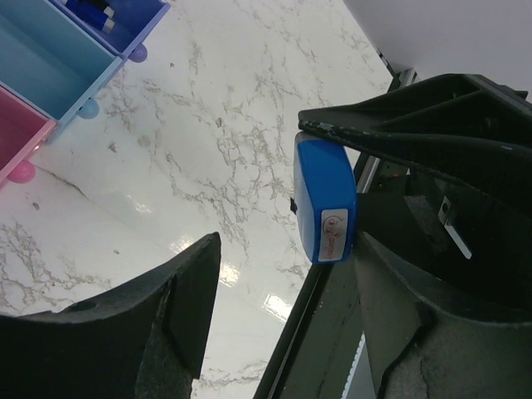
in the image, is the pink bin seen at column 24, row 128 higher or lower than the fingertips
higher

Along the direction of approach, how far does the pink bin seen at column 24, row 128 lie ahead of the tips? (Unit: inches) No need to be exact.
6 inches

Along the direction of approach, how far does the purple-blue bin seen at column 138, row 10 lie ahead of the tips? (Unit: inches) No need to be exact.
11 inches

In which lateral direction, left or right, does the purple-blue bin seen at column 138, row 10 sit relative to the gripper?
left

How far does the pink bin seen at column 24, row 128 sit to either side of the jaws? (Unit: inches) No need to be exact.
left: 9 inches

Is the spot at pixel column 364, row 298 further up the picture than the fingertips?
no

